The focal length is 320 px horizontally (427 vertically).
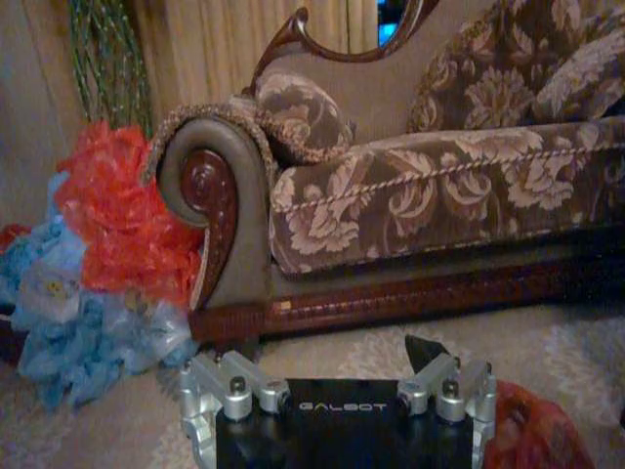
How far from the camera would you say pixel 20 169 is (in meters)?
1.66

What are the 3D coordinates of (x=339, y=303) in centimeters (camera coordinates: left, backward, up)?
(-7.0, -102.2, -15.7)

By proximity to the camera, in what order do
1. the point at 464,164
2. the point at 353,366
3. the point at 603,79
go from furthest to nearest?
the point at 603,79, the point at 353,366, the point at 464,164

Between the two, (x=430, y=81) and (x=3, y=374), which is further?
(x=430, y=81)

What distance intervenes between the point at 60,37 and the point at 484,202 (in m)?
2.28

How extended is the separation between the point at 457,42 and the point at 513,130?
2.337ft

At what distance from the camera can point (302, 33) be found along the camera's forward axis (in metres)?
1.72

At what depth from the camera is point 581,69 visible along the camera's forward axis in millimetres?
1229

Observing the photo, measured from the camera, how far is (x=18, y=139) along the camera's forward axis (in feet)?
5.41

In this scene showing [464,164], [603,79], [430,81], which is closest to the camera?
[464,164]

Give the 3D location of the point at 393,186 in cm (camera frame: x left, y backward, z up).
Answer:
(-20.6, -86.9, 10.6)

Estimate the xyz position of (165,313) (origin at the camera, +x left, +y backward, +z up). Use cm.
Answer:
(49.4, -102.8, -18.3)

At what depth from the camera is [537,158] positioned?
87.8cm

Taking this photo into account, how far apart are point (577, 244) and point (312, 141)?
88.5cm

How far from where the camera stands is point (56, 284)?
0.98 meters

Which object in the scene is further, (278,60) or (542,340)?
(278,60)

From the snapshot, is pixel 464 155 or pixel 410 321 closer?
pixel 464 155

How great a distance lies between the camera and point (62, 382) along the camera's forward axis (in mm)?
939

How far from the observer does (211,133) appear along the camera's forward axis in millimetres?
861

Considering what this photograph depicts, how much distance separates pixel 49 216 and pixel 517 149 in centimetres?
157.6

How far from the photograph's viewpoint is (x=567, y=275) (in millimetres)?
1031

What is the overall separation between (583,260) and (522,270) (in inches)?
7.99

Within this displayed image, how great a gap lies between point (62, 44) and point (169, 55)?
61.3 cm
